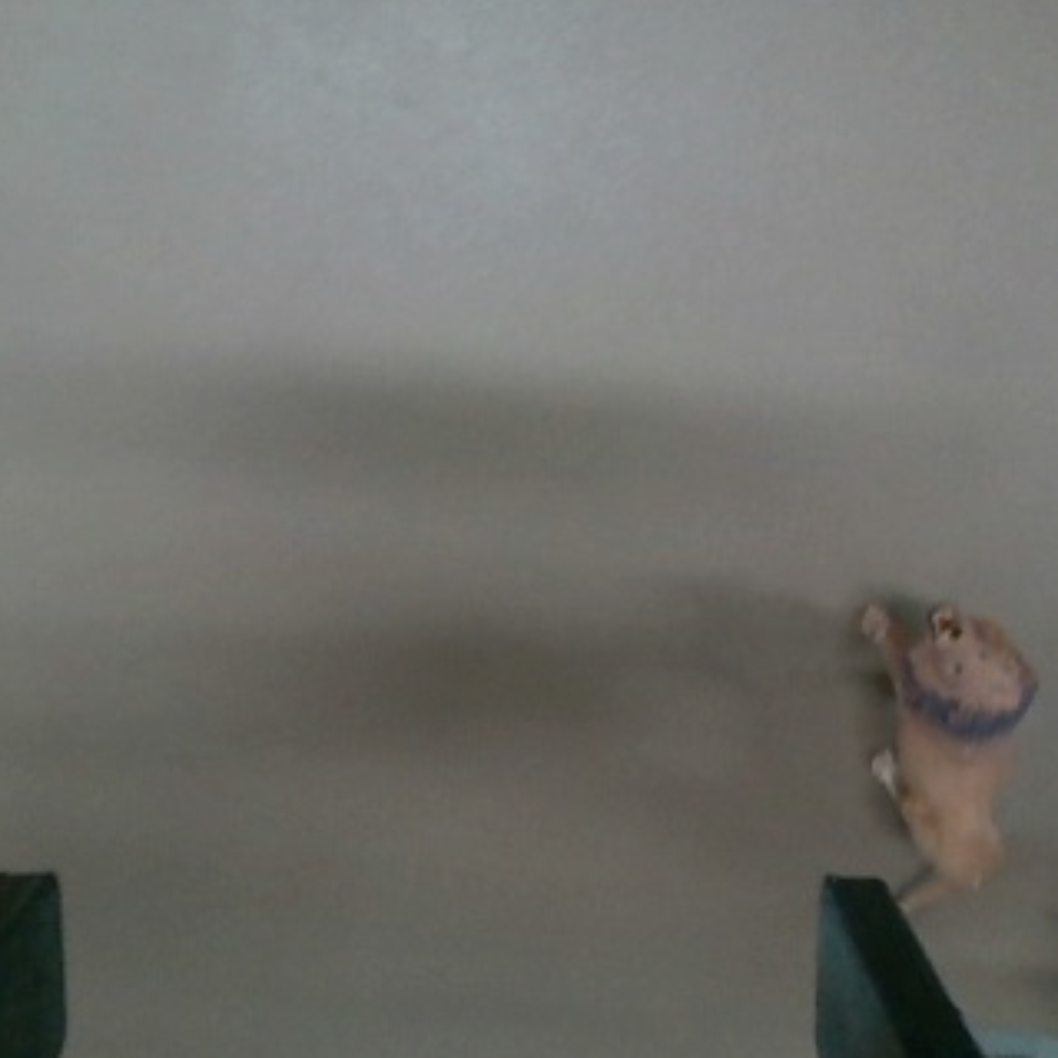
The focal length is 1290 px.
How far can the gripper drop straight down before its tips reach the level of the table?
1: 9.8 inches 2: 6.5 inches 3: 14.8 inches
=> 1: 9.8 inches
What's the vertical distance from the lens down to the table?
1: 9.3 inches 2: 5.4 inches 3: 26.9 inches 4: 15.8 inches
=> 4: 15.8 inches
